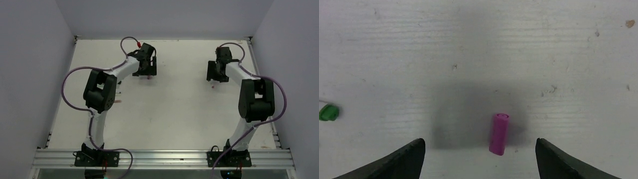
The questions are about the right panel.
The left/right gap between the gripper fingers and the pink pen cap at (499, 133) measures 1.2cm right.
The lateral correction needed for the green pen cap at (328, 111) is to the left.
